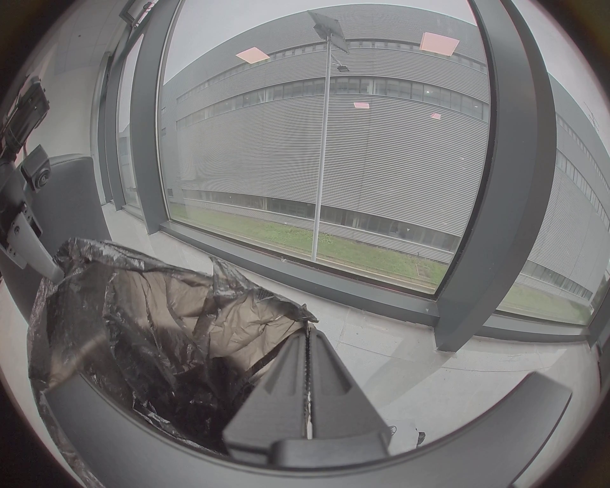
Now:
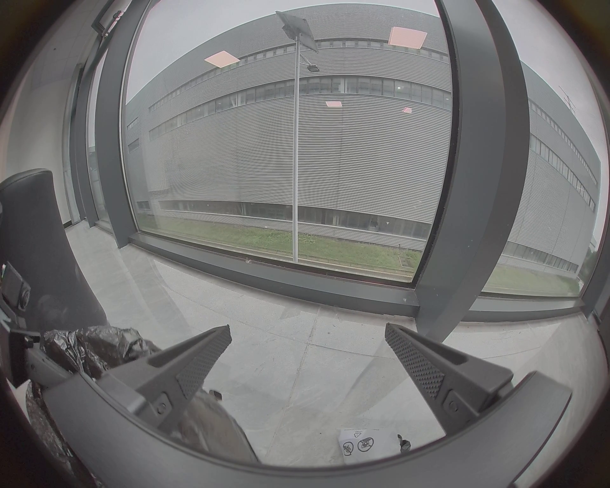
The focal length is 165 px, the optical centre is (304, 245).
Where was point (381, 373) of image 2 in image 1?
[402, 373]
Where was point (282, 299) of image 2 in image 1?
[316, 299]
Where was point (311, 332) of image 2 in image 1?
[342, 331]
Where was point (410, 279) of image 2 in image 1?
[432, 291]
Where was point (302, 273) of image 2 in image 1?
[336, 276]
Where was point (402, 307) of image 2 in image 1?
[424, 316]
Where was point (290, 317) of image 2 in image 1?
[324, 316]
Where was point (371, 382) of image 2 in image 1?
[393, 380]
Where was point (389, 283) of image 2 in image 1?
[414, 293]
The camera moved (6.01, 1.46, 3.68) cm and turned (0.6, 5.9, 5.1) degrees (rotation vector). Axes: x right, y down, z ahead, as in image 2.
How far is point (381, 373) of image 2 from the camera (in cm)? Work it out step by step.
Match in image 1: (402, 373)
Lens distortion: too large to triangulate
Depth ≈ 25.2 cm
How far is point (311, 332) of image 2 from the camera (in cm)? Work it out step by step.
Match in image 1: (342, 331)
Lens distortion: too large to triangulate
Depth ≈ 34.2 cm
